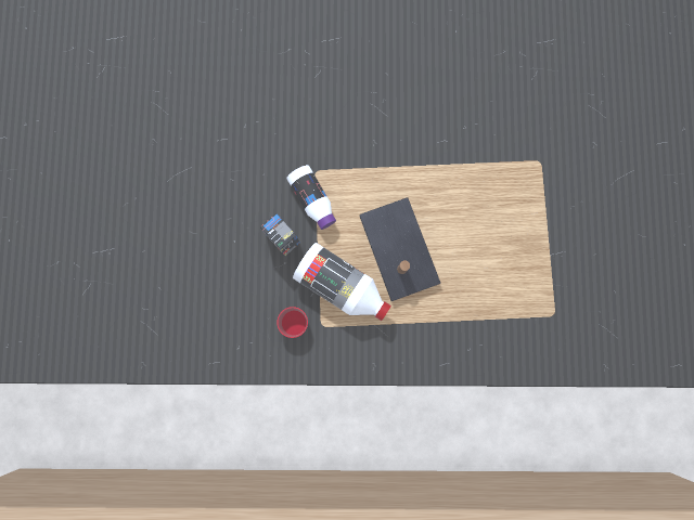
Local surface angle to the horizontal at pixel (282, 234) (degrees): 0 deg
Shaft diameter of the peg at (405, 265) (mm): 16 mm
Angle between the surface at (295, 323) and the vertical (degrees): 90 deg
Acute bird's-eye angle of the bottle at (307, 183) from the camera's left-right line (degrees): 60 deg
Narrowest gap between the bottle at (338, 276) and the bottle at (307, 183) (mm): 27 mm
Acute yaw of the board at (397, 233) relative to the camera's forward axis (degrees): 22 deg
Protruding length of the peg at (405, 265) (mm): 50 mm
